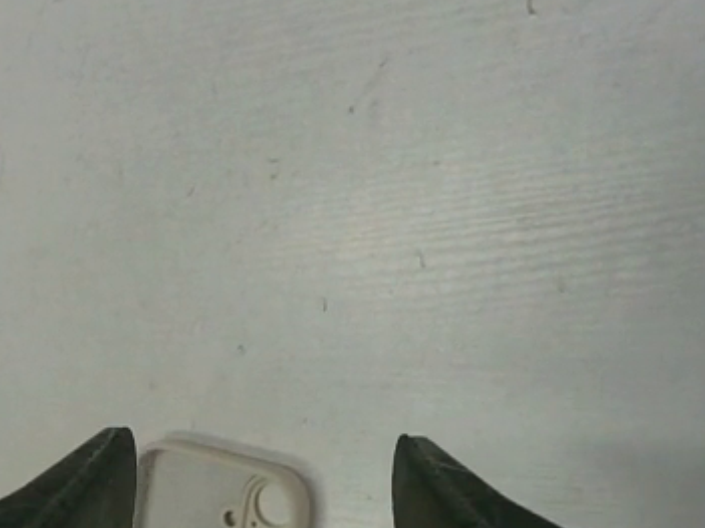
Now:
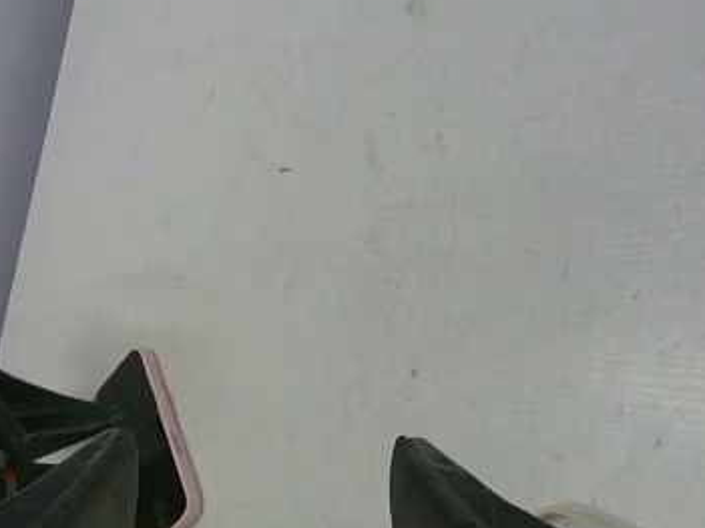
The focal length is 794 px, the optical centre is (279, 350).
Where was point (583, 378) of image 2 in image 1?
[159, 293]
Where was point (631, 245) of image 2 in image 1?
[177, 135]
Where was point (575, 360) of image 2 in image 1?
[147, 275]
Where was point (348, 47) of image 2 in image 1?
out of view
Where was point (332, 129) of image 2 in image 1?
out of view
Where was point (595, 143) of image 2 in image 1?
[121, 21]
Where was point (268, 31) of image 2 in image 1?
out of view
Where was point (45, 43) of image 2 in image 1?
out of view
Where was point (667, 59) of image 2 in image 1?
out of view
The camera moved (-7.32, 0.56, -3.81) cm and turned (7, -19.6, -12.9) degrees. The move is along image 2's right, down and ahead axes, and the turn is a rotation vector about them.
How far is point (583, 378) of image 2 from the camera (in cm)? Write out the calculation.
Match in image 1: (159, 293)
Lens distortion: small
Corrected for the turn = (159, 293) rotated by (-7, 19.6, 12.9) degrees = (436, 396)
Shift in x = 436 - 583 = -147 px
Pixels from centre = 436 - 279 = 157 px
Depth = (focal length * move right - pixels from centre * move ahead) / shift = (794 * (-7.32) - 157 * (-3.81)) / (-147) = (-5812.08 - (-598.17)) / (-147) = -5213.91 / (-147) = 35.5 cm
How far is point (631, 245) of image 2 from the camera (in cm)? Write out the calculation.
Match in image 1: (177, 135)
Lens distortion: small
Corrected for the turn = (177, 135) rotated by (-7, 19.6, 12.9) degrees = (489, 246)
Shift in x = 489 - 631 = -142 px
Pixels from centre = 489 - 279 = 210 px
Depth = (focal length * move right - pixels from centre * move ahead) / shift = (794 * (-7.32) - 210 * (-3.81)) / (-142) = (-5812.08 - (-800.1)) / (-142) = -5011.98 / (-142) = 35.3 cm
